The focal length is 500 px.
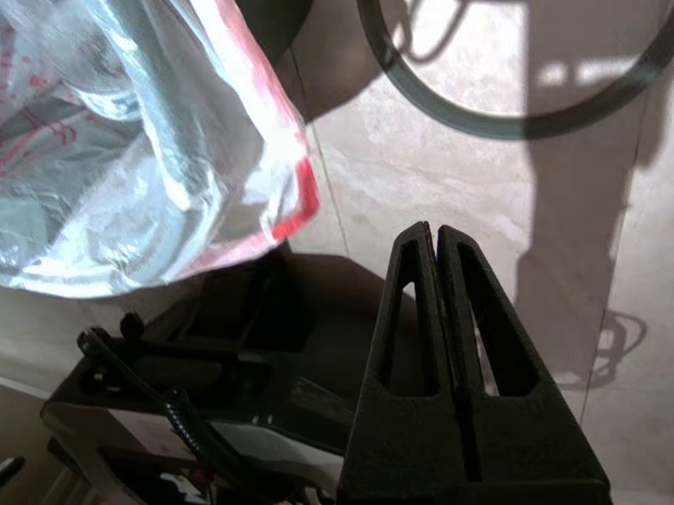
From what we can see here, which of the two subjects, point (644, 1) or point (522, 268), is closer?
point (644, 1)

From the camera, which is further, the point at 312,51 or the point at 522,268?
the point at 522,268

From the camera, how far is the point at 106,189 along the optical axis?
0.298m

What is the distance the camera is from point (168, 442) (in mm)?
511

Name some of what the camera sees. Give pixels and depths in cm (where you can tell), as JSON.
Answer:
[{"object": "ring", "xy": [518, 122]}, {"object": "full bag", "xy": [90, 135], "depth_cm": 33.0}]

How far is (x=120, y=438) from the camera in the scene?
0.536m

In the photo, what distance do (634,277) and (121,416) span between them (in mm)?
545

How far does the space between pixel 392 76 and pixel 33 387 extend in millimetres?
1116

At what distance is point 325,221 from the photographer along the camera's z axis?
1.933ft

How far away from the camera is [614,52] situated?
37.6cm

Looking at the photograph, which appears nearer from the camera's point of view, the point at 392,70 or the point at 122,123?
the point at 122,123

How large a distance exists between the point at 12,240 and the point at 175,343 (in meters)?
0.246

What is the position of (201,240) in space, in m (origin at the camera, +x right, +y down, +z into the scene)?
(-0.067, -0.006, 0.259)

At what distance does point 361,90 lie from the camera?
0.464 metres

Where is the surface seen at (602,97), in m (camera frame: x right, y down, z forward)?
(0.224, -0.132, 0.402)

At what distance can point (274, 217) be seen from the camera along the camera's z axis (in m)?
0.250

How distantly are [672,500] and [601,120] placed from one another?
2.504ft

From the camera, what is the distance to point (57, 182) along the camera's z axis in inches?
12.40
